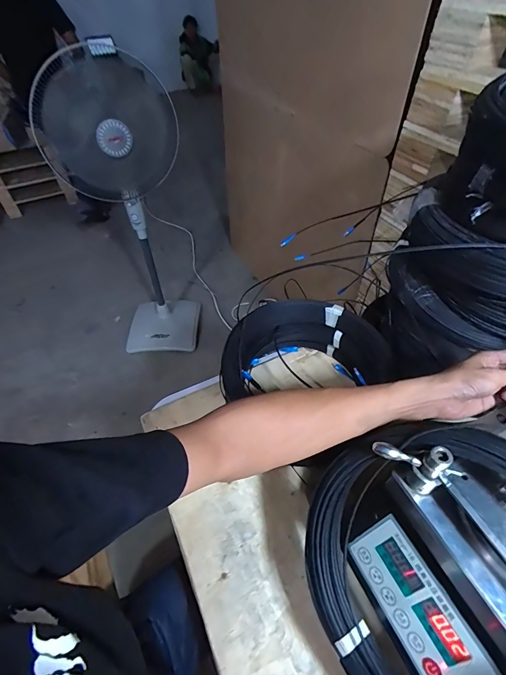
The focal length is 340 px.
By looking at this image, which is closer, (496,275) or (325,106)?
(496,275)

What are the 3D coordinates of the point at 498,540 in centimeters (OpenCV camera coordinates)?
(22.0, 18.2, 30.5)

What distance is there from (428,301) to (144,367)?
5.036 ft

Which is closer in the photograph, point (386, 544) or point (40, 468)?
point (40, 468)

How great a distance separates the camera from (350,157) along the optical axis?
163.4 cm

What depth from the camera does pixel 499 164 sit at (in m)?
0.433

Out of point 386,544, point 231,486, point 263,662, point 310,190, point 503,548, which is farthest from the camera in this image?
point 310,190

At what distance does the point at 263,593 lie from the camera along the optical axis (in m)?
0.502

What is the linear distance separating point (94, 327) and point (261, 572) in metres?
1.727

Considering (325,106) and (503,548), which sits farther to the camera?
(325,106)

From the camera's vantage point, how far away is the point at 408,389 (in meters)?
0.410

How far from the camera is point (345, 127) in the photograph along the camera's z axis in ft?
5.016

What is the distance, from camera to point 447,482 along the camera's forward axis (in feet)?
1.096

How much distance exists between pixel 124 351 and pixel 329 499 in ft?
5.385

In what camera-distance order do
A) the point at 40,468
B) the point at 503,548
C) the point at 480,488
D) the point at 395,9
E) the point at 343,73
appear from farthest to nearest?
the point at 343,73, the point at 395,9, the point at 480,488, the point at 503,548, the point at 40,468

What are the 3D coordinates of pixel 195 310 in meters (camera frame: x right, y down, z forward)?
(-0.335, -0.160, 1.992)

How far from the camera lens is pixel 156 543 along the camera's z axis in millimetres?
1144

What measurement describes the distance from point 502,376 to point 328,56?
4.660ft

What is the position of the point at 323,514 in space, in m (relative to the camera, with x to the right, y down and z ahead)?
(0.087, 0.218, 0.418)

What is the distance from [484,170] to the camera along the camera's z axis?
455 mm

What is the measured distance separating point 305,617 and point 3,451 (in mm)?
475

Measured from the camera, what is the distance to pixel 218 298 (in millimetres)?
2212

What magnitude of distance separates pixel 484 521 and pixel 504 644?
160 mm
